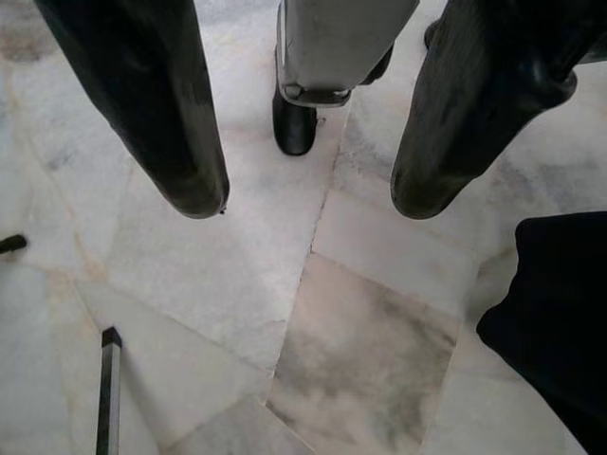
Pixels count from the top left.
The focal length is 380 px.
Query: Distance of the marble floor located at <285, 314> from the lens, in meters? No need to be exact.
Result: The camera is 0.65 m from the marble floor located at <285, 314>.
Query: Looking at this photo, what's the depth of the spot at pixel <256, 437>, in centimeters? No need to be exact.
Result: Around 67 cm.
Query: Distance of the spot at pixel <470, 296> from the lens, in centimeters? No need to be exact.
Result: Depth: 68 cm.
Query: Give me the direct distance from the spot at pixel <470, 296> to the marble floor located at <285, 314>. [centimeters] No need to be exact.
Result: 34 cm
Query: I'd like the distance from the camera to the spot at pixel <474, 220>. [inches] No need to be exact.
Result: Roughly 26 in.
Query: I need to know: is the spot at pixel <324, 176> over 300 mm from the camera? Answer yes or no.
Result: Yes
